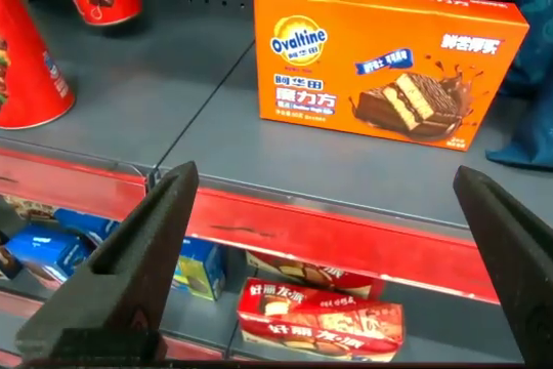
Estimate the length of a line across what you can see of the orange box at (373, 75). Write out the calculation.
Actual size ≈ 17.9 cm
Endpoints: (257, 75), (504, 75)
Size in pixels = 504 - 257 = 247 px
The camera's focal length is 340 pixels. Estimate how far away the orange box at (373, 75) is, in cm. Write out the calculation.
Depth = focal length × actual size / size in pixels = 340 × 17.9 / 247 = 24.6 cm
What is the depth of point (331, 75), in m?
0.254
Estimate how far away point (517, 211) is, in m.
0.095
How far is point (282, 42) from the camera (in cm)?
24.3
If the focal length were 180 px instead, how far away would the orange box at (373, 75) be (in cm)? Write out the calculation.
Depth = focal length × actual size / size in pixels = 180 × 17.9 / 247 = 13.0 cm
